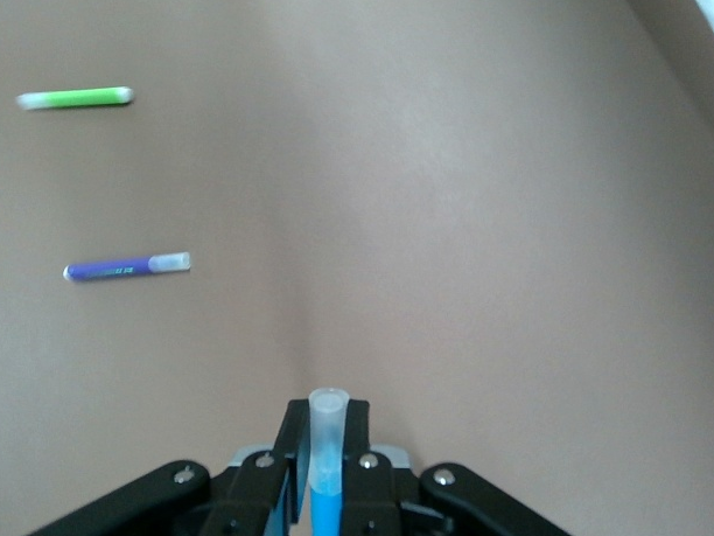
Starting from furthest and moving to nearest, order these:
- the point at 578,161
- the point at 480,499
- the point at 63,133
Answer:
the point at 63,133 → the point at 578,161 → the point at 480,499

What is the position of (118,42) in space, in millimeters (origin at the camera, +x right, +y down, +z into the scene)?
(-260, -245, 488)

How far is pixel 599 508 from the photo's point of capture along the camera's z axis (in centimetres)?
31.8

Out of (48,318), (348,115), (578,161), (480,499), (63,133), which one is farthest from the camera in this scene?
(63,133)

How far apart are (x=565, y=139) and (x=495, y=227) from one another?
93 millimetres

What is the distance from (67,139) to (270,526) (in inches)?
20.47

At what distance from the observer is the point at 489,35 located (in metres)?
0.396

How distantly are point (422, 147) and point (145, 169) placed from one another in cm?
27.6

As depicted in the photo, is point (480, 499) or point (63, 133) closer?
point (480, 499)

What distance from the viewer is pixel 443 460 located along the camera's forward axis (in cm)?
34.6

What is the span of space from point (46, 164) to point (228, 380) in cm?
31.5

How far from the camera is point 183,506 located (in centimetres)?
10.4

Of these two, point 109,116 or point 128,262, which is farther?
point 109,116

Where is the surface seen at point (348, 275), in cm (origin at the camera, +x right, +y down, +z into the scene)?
(-0.7, 0.6, 38.7)

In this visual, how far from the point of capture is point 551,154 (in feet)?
1.204

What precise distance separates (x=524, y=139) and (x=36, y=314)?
0.491 m

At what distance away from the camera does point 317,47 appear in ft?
1.418

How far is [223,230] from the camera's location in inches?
16.55

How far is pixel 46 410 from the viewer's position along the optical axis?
16.88 inches

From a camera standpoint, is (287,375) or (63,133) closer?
(287,375)

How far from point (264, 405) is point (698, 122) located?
1.368 ft

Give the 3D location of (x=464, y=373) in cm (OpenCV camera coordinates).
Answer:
(8.5, 8.2, 35.3)

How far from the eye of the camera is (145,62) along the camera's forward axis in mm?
475
